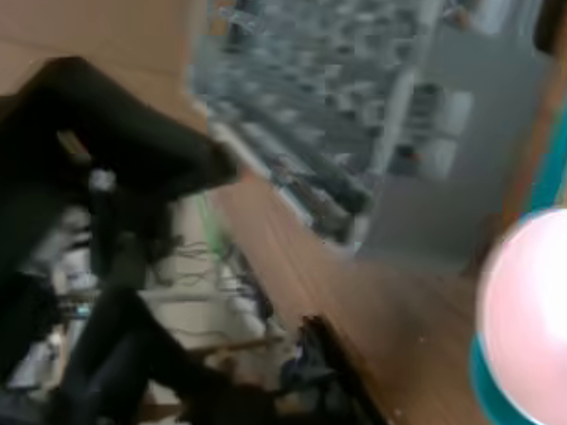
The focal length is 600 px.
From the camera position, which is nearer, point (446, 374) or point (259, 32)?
point (446, 374)

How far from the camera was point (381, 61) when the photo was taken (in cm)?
52.6

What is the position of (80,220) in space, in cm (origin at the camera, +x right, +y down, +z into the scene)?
(-7.9, 0.4, 23.9)

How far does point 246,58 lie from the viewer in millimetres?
773

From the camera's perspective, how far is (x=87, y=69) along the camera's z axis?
0.226m

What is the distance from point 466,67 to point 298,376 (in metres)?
0.351

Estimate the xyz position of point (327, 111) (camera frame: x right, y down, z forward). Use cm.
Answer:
(4.5, -9.8, 59.5)

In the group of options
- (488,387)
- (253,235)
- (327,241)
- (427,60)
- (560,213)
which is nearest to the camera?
(560,213)

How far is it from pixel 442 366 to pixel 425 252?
4.08 inches

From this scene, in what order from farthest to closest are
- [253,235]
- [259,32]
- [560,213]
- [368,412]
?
[253,235], [259,32], [368,412], [560,213]

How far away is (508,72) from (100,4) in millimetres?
625

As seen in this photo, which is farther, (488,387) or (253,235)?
(253,235)

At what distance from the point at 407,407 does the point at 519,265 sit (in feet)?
0.660

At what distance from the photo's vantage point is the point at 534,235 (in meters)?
0.330

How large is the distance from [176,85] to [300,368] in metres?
0.477

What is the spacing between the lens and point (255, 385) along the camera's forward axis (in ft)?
1.566

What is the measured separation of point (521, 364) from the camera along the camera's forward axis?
34.2 centimetres

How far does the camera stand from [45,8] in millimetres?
808

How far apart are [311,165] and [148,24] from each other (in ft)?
1.368

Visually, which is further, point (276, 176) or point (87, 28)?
point (87, 28)

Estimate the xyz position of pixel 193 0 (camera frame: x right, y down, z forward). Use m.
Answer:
(-0.126, -0.299, 0.878)

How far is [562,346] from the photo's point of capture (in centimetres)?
34.1

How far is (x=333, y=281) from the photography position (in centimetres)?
61.5
